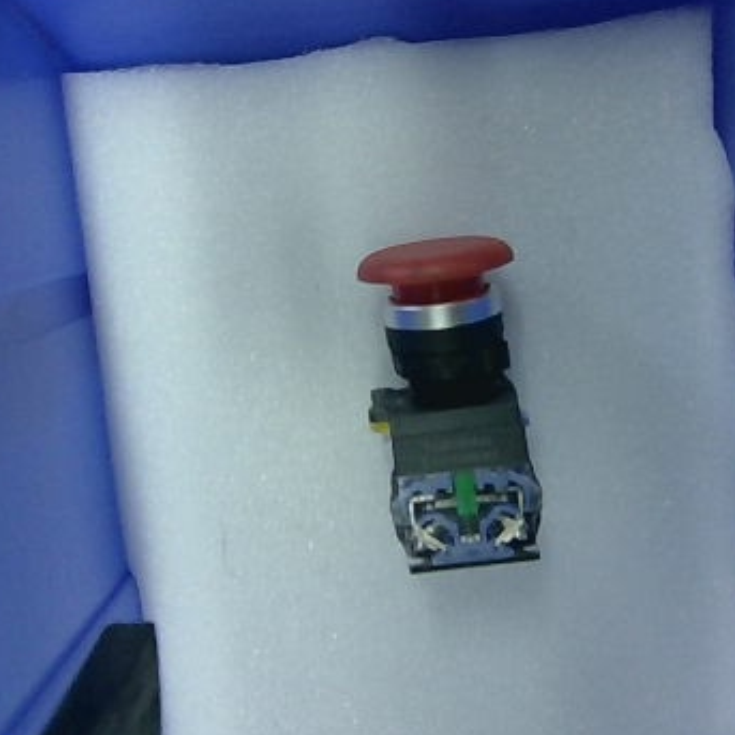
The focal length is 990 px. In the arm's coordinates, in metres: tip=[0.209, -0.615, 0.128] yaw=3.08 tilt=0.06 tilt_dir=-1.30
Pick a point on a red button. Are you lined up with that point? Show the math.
Red button: at (433, 271)
Going straight down, the gripper lands at: (454, 503)
Offset right in the image ≈ -0.005 m
Offset up in the image ≈ 0.057 m
Image right, in the arm's axes = (cos(yaw), sin(yaw)) = (cos(3.08), sin(3.08)) = (-0.998, 0.062)
Image up, in the arm's axes = (-sin(yaw), cos(yaw)) = (-0.062, -0.998)
Move = offset right × image right + offset up × image up = -0.005 × (-0.998, 0.062) + 0.057 × (-0.062, -0.998) = (0.001, -0.057) m
Target = tip + move = (0.209, -0.615) + (0.001, -0.057) = (0.210, -0.672) m
Distance to move = √(0.001² + (-0.057)²) = 0.057 m
Lined up (within 0.02 m)? 0.057 ≥ 0.02, so no
